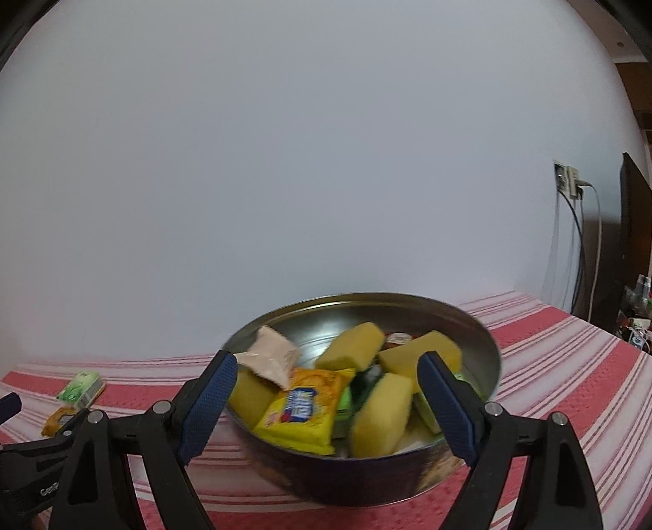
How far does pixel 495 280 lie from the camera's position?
534 millimetres

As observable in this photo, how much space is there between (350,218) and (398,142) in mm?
164

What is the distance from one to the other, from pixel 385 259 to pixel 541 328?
0.328 metres

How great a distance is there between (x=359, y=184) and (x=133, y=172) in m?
0.383

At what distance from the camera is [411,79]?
15.38 inches

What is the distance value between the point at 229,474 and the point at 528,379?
1.157 ft

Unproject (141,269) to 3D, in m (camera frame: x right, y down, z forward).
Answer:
(-0.312, 0.003, 0.368)

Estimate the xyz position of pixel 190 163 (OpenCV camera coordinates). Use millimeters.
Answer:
(-210, -162, 353)

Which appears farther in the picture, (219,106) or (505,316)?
(505,316)

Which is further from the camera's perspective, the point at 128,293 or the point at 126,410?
the point at 128,293

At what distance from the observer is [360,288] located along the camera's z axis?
458mm

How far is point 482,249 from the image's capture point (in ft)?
1.658

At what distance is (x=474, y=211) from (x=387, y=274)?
0.239 metres

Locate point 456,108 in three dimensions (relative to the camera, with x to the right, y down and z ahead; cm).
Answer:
(26.4, -32.3, 42.2)

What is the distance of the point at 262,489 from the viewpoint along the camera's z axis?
0.500 feet

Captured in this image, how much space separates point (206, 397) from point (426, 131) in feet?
1.660

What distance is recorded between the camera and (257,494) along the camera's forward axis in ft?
0.483

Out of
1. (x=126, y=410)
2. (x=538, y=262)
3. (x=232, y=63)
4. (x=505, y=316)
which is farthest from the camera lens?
(x=538, y=262)

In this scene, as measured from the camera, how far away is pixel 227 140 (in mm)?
357

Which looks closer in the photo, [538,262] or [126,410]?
[126,410]

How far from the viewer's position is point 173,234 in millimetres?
371

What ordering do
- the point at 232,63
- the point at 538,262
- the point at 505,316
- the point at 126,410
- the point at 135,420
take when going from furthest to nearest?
the point at 538,262, the point at 505,316, the point at 232,63, the point at 126,410, the point at 135,420

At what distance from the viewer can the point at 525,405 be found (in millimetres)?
197
